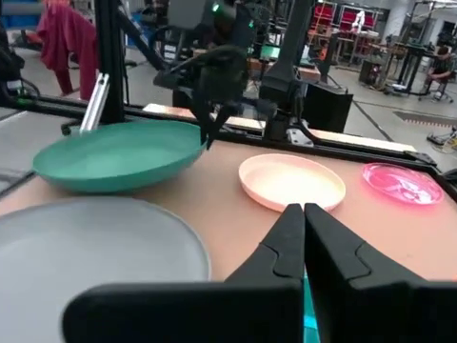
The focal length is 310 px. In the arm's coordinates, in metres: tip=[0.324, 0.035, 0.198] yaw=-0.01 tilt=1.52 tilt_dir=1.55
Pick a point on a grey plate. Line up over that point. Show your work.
Grey plate: at (70, 249)
Where the gripper would land: below the picture
Error right in the picture ≈ -0.203 m
Error up in the picture ≈ 0.183 m
Picture right, in the arm's axes = (cos(yaw), sin(yaw)) = (cos(-0.01), sin(-0.01)) = (1.000, -0.010)
Picture up, in the arm's axes = (-sin(yaw), cos(yaw)) = (0.010, 1.000)
Move = error right × picture right + error up × picture up = -0.203 × (1.000, -0.010) + 0.183 × (0.010, 1.000) = (-0.201, 0.185) m
Goal = tip + move = (0.324, 0.035) + (-0.201, 0.185) = (0.123, 0.220) m
Distance to move = √((-0.201)² + 0.185²) = 0.273 m
Lined up before moving (within 0.02 m)? 0.273 ≥ 0.02, so no
